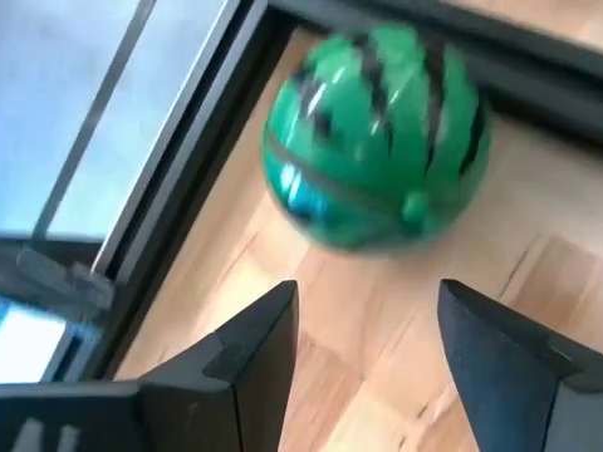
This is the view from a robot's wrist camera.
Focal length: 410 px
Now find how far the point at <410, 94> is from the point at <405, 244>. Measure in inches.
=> 1.5 inches
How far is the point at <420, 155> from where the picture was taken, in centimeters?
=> 9.6 centimeters
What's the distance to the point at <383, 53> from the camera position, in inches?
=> 3.8 inches
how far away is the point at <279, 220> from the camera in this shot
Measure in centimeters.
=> 16.4 centimeters
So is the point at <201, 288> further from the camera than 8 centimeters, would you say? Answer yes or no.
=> yes
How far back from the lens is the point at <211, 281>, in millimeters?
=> 178 millimeters
